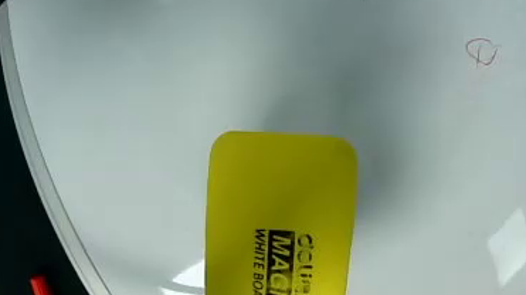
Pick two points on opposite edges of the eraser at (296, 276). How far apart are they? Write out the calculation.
Actual size ≈ 4.4 cm
Edge pixels: (203, 272), (348, 279)
Size in pixels = √((348 − 203)² + (279 − 272)²) = 145 px
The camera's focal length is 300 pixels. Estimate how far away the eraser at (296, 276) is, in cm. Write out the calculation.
Distance = focal length × actual size ÷ size in pixels = 300 × 4.4 ÷ 145 = 9.1 cm
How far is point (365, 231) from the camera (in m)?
0.182
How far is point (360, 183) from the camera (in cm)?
18.1
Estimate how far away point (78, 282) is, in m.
0.181
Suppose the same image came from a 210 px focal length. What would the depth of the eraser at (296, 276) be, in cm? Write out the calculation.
Distance = focal length × actual size ÷ size in pixels = 210 × 4.4 ÷ 145 = 6.4 cm
